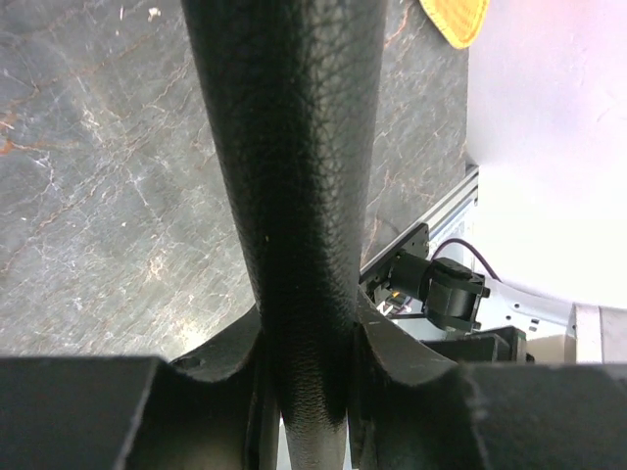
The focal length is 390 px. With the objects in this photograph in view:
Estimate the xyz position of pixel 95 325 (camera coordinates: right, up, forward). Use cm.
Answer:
(-17.6, -7.0, 30.0)

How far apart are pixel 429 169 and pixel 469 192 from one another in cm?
18.9

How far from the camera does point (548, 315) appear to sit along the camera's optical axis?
46.0cm

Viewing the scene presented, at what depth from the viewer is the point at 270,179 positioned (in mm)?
52

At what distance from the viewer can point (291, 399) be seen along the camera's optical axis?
0.094m

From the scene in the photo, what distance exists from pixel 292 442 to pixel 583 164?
2.318 feet

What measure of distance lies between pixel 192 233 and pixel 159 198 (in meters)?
0.045

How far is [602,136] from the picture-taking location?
1.932ft

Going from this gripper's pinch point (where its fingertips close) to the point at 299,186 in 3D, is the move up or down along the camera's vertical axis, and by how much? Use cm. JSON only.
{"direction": "up", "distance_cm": 2.5}

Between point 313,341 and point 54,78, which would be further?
point 54,78

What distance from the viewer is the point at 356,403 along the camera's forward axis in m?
0.093

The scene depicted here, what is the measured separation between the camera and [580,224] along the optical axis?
0.685 m

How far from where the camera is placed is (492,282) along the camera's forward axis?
0.505 meters

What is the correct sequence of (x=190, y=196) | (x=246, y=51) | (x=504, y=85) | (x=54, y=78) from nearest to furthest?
(x=246, y=51) < (x=54, y=78) < (x=190, y=196) < (x=504, y=85)

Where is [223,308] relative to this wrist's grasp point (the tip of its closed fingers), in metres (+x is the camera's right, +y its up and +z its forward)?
(-0.096, -0.055, 0.242)

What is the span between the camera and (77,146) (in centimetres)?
25.9

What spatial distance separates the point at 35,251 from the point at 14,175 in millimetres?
52

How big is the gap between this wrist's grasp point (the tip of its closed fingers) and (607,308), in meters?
0.129

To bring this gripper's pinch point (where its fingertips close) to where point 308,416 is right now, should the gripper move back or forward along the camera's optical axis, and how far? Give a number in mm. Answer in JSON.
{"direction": "back", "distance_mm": 51}

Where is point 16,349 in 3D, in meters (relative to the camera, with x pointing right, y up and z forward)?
(-0.211, -0.078, 0.264)

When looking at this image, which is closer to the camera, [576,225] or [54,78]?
[54,78]

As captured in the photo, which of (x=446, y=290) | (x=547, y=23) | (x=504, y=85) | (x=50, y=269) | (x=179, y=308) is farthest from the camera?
(x=504, y=85)

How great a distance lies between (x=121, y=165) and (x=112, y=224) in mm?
45

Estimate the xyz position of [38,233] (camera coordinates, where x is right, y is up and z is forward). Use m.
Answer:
(-0.189, 0.002, 0.256)

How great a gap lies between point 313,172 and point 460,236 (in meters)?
0.797

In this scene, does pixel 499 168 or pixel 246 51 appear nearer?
pixel 246 51

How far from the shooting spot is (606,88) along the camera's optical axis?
0.556 metres
